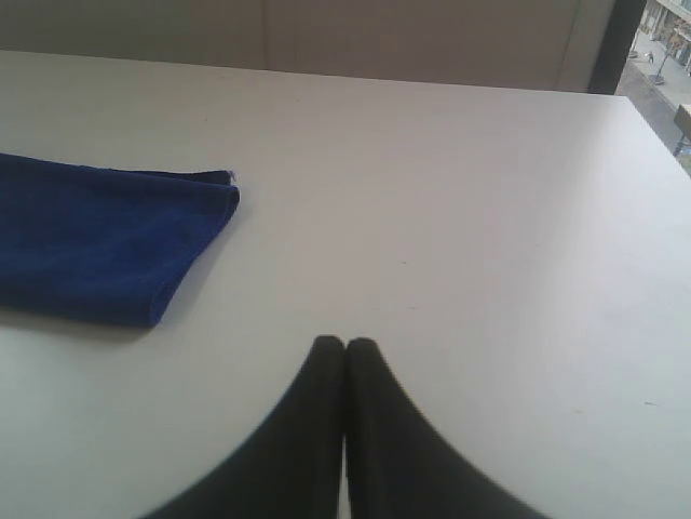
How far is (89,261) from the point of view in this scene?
0.37 metres

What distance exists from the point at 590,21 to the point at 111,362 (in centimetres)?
103.1

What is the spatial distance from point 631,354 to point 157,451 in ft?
0.92

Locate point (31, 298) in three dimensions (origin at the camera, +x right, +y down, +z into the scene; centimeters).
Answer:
(-20.1, 3.8, 34.5)

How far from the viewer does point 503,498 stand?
0.208ft

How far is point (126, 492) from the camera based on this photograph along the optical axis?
0.25m

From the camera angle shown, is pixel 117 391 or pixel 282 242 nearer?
pixel 117 391

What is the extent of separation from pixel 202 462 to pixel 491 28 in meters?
0.95

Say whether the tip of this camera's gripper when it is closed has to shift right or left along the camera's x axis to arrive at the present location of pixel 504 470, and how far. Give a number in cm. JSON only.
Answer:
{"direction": "right", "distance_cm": 8.0}

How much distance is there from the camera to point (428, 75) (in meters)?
1.03

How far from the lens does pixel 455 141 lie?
0.57m

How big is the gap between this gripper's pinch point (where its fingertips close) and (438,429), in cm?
18.5

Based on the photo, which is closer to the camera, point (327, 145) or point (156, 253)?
point (156, 253)

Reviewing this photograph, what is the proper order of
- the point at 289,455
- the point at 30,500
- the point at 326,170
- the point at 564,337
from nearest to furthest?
the point at 289,455, the point at 30,500, the point at 564,337, the point at 326,170

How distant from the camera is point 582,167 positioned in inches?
20.92

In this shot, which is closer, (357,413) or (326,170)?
(357,413)

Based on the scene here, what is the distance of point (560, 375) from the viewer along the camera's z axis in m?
0.32

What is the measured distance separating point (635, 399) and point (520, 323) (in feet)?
0.25

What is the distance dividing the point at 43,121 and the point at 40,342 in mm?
351

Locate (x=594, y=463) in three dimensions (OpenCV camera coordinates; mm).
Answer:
(126, 112, 271)

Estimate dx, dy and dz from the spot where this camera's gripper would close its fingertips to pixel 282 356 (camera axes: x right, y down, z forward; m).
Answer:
(-0.037, 0.038, 0.204)

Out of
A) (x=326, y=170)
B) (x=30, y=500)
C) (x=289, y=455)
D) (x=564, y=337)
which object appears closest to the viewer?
(x=289, y=455)

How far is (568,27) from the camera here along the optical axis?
1.01m

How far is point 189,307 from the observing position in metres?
0.36

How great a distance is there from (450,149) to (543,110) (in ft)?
0.55

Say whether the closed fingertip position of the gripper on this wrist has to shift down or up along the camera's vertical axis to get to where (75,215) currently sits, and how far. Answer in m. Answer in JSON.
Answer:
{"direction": "up", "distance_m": 0.051}

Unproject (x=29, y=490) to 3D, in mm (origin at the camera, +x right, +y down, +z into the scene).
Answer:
(-149, 118, 253)
